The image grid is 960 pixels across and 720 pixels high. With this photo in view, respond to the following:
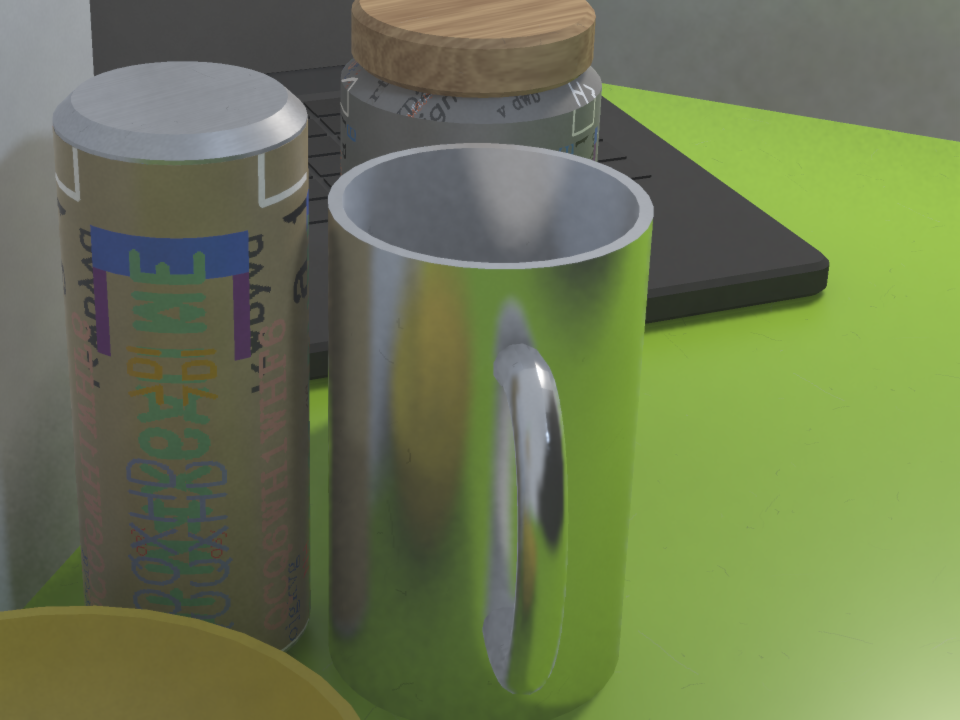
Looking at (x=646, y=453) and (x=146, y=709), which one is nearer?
(x=146, y=709)

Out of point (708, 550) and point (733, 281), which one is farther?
point (733, 281)

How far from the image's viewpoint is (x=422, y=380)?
16.25 inches

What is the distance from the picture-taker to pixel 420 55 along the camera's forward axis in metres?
0.49

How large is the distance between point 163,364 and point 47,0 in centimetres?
9.2

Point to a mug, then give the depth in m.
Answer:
[452, 431], 0.416 m

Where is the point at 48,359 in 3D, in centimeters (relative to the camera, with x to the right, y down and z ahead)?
(-10.3, 0.0, 47.8)

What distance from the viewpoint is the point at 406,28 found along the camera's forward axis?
19.25 inches

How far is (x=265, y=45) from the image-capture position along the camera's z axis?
0.78 meters

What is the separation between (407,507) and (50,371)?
4.16 inches

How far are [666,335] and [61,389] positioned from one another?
21.6 centimetres

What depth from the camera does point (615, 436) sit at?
43.3cm

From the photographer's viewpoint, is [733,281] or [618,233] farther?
[733,281]

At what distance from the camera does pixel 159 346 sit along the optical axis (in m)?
0.42

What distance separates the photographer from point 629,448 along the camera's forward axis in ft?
1.45

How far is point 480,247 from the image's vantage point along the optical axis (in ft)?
1.54

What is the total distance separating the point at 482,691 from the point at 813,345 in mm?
225

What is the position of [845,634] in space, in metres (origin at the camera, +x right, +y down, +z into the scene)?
(0.089, 0.067, 0.488)
